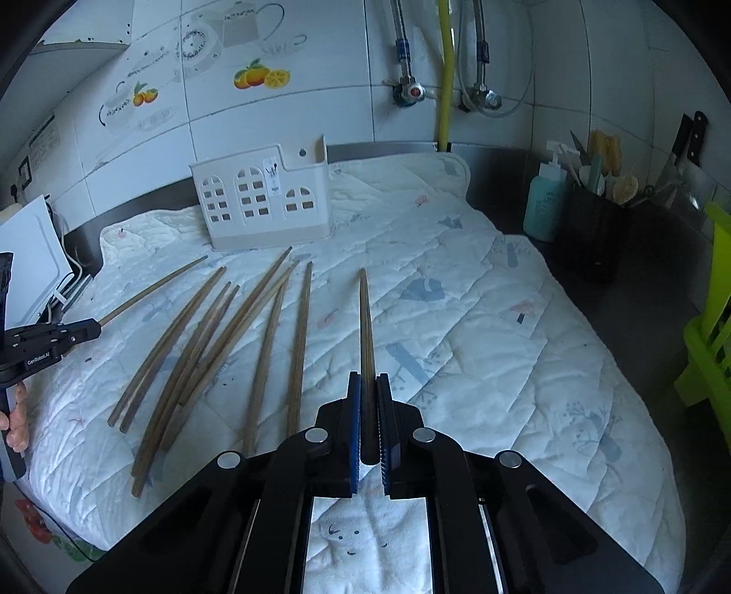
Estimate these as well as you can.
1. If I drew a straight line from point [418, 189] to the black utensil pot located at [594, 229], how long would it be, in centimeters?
30.2
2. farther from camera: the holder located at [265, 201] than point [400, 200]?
No.
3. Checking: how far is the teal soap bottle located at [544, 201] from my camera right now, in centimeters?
33.8
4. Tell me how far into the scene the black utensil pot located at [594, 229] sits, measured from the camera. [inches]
10.4
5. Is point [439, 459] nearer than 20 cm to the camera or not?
Yes.
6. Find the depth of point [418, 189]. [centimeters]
45.9
